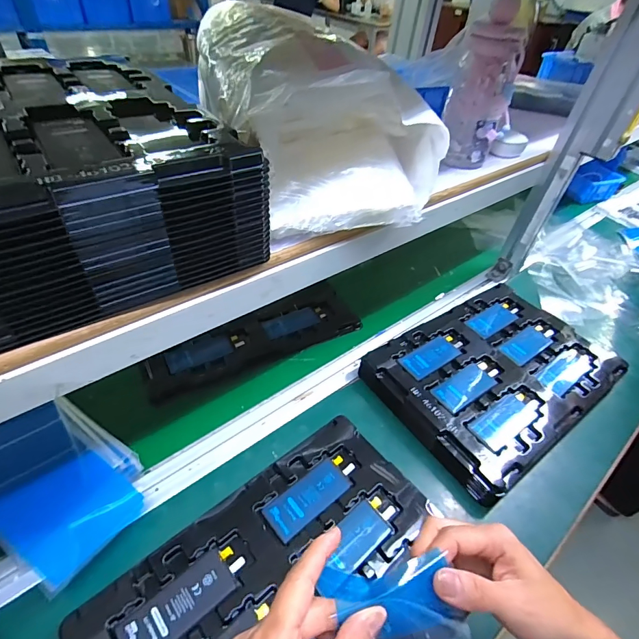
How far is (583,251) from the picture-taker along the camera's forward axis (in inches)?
32.12

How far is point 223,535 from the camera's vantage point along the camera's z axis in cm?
39.1

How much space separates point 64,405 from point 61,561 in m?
0.16

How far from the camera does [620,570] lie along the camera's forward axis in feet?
3.61

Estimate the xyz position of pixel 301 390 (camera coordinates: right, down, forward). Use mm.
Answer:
(-25, 99, 542)

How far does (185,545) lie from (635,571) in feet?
4.33

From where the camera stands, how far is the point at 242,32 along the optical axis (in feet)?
1.41

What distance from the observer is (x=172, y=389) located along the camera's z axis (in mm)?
518

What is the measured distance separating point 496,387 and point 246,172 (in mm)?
425

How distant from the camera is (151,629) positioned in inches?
13.14

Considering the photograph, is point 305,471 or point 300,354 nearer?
point 305,471

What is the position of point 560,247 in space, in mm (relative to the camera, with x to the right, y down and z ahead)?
(509, -151, 822)

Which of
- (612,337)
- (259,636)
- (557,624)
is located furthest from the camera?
(612,337)

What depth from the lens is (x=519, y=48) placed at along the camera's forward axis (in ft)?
1.48

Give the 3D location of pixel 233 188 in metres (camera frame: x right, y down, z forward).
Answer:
(-0.065, -0.100, 0.298)

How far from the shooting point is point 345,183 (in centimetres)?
39.5

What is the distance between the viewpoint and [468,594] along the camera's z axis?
25.0cm

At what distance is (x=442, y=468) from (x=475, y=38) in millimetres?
532

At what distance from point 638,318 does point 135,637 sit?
0.92m

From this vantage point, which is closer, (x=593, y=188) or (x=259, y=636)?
(x=259, y=636)

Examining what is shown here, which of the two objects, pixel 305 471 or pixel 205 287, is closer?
pixel 205 287

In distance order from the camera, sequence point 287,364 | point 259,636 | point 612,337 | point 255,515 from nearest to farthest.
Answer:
point 259,636
point 255,515
point 287,364
point 612,337

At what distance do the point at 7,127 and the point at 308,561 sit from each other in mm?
365
